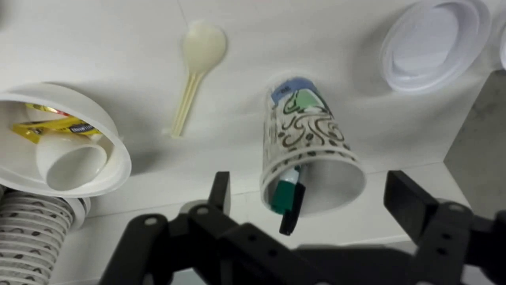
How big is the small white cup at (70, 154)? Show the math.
Physical size ≈ 6.5 cm
Edge pixels: (67, 190), (73, 133)
Size in pixels = √((73 − 67)² + (190 − 133)²) = 57 px
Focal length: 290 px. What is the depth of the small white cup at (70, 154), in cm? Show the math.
Depth = focal length × physical size ÷ size in pixels = 290 × 6.5 ÷ 57 = 33.1 cm
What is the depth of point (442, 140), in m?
0.40
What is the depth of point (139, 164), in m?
0.40
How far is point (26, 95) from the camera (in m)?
0.26
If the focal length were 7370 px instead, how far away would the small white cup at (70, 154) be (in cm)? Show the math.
Depth = focal length × physical size ÷ size in pixels = 7370 × 6.5 ÷ 57 = 840.4 cm
